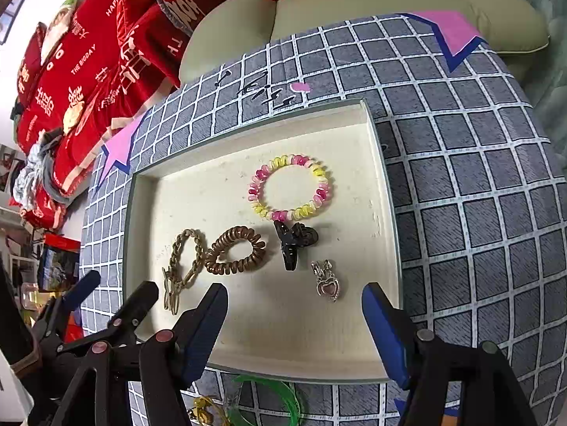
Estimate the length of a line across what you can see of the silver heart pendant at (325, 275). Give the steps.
Actual size: about 3.1 cm
Opposite edges: (322, 261), (331, 300)
Apparent size = sqrt((331 - 322)^2 + (300 - 261)^2) = 40 px
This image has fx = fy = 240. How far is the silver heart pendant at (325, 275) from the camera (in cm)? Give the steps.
Distance = focal length * actual size / apparent size = 240 * 3.1 / 40 = 18.6 cm
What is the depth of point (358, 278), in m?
0.18
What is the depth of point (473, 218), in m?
0.15
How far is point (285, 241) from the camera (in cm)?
18.4
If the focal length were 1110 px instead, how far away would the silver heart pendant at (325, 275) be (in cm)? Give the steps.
Distance = focal length * actual size / apparent size = 1110 * 3.1 / 40 = 86.0 cm
